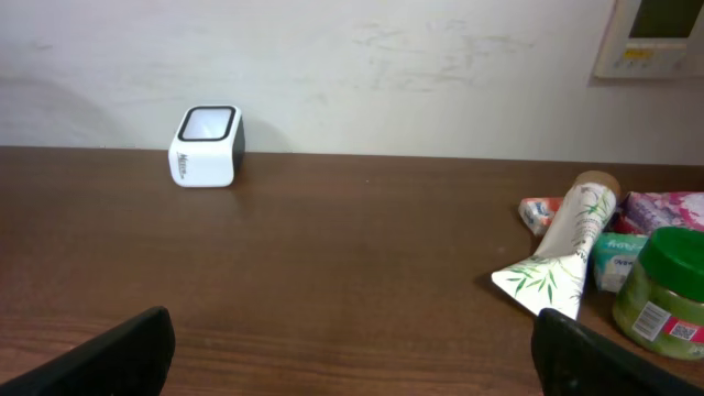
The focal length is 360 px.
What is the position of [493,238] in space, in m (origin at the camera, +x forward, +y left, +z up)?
(0.421, -0.171, -0.048)

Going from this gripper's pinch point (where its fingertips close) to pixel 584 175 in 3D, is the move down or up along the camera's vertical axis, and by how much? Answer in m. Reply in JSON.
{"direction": "up", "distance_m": 0.061}

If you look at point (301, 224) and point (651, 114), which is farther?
point (651, 114)

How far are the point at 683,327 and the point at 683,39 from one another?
47.6cm

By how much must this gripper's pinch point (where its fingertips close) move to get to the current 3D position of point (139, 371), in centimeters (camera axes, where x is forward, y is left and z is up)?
(-1.3, 4.8, -0.6)

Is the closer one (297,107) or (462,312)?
(462,312)

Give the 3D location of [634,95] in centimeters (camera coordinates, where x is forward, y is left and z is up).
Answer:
(56.2, -45.4, 16.3)

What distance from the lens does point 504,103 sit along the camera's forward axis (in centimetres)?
58.2

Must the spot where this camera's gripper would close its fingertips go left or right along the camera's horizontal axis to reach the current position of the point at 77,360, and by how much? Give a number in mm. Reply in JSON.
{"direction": "left", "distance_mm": 51}

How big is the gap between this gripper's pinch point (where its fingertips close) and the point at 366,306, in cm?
24.3

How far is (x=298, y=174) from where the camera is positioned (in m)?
0.565

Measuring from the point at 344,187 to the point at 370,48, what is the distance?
0.222 metres

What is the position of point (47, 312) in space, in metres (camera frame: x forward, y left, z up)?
(0.318, 0.270, -0.104)

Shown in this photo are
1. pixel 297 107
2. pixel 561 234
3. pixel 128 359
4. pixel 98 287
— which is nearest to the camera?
pixel 128 359

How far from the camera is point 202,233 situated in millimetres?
426

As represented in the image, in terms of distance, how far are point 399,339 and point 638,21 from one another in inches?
22.17

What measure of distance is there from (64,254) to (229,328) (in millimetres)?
232

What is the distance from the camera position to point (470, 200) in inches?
19.64

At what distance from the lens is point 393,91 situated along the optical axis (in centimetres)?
58.4

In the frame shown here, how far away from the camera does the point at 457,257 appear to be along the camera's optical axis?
390 mm

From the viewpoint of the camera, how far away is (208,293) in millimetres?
341

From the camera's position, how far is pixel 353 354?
28.4cm

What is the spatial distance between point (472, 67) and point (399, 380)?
476mm

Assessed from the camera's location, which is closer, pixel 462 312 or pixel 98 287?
pixel 462 312

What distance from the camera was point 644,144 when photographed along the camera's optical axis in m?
0.600

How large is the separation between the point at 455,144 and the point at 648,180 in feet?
0.985

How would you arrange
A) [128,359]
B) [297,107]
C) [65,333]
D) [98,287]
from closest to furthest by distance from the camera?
1. [128,359]
2. [65,333]
3. [98,287]
4. [297,107]
